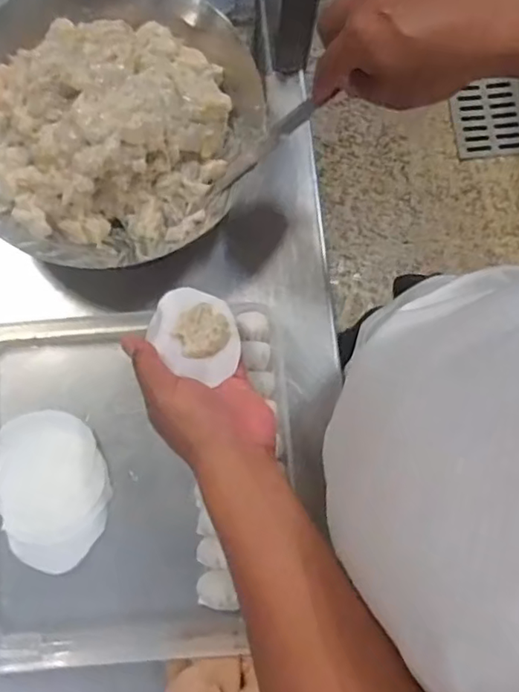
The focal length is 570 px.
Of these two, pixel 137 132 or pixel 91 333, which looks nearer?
pixel 137 132

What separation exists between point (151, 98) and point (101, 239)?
0.447ft

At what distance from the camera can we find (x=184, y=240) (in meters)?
0.50

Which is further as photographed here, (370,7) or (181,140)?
(181,140)

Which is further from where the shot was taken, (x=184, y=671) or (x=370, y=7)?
(x=184, y=671)

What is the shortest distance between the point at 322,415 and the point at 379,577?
248 mm

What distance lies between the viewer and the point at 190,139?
1.736ft

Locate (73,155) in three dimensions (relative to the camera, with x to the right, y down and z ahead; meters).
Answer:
(-0.168, -0.171, 0.490)

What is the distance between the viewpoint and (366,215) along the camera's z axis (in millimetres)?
1491

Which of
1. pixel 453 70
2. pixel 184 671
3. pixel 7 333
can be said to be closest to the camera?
pixel 453 70

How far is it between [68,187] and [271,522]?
13.23 inches

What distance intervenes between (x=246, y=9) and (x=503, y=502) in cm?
60.5

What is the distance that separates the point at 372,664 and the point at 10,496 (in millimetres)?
353

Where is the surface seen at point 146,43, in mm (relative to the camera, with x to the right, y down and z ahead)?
(-110, -291, 526)

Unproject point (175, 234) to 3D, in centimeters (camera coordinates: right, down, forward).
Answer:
(-7.9, -10.3, 50.8)

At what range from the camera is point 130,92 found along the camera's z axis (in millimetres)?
493

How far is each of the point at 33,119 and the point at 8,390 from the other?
0.845 ft

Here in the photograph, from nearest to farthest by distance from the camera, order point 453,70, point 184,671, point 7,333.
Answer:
point 453,70
point 184,671
point 7,333

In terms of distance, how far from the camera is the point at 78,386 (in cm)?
54.3

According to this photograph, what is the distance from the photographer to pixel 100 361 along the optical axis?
1.810 ft

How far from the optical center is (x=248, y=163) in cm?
50.9

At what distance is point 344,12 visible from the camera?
401 mm

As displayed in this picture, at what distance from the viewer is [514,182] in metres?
1.53
